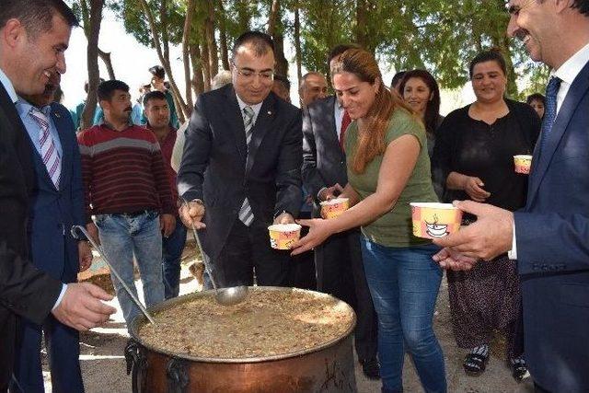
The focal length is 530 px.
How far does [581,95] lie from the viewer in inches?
68.7

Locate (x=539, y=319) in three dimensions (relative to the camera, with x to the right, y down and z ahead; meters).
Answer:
(0.88, 0.44, 1.90)

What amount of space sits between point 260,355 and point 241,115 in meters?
1.95

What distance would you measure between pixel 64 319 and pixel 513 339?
3.73 m

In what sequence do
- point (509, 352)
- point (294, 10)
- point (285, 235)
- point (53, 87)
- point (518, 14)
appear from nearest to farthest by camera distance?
point (518, 14), point (285, 235), point (53, 87), point (509, 352), point (294, 10)

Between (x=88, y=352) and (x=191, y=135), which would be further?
(x=88, y=352)

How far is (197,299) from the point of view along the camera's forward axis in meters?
2.93

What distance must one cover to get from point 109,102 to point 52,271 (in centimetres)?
194

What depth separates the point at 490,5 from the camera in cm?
1227

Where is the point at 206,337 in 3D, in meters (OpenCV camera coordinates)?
(-0.40, 0.64, 2.40)

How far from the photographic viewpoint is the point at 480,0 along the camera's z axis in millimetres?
12688

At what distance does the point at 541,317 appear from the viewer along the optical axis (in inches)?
74.4

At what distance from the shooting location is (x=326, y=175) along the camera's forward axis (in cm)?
427

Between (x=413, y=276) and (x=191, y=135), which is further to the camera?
(x=191, y=135)

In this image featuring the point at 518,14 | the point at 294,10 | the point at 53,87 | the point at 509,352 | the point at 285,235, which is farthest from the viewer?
the point at 294,10

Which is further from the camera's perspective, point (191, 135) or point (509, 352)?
point (509, 352)

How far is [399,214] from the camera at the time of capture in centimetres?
308

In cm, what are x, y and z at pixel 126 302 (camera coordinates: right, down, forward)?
(-152, 96, 479)

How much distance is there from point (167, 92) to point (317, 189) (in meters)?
6.02

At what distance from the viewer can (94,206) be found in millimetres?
4641

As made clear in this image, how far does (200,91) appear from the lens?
13898mm

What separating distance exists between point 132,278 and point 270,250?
1794 millimetres

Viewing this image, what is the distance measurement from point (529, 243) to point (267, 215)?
2140 millimetres
